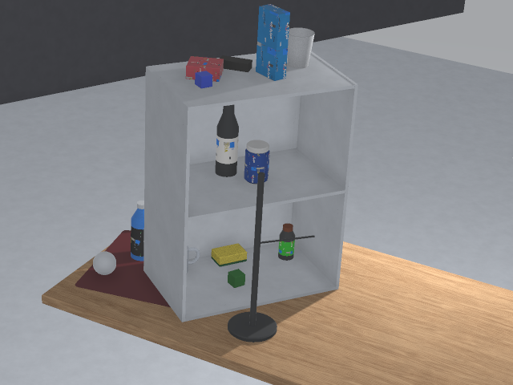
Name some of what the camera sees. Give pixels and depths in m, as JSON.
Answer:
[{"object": "sponge", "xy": [228, 255], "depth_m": 3.470}, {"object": "block", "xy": [203, 79], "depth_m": 3.045}]

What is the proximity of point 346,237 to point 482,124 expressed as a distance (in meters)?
1.666

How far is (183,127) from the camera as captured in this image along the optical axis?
117.67 inches

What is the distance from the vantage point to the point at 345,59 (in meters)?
7.714

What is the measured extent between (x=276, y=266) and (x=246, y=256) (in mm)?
94

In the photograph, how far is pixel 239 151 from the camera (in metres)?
3.416

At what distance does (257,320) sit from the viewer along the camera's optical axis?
322.1 centimetres

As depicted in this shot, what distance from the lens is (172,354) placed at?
4670mm

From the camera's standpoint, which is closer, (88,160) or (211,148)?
(211,148)

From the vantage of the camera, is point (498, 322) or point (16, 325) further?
point (16, 325)

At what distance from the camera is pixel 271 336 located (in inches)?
124.70

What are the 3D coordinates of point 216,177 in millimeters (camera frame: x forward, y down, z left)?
(3296, -41, 109)

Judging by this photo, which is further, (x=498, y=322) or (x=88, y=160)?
(x=88, y=160)

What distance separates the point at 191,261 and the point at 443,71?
176.66 inches

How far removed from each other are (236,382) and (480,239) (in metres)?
1.658

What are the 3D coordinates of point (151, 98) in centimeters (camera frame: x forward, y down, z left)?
(316.9, -24.9, 27.8)

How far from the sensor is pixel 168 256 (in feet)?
10.610

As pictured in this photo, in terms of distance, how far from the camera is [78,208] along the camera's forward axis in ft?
18.749
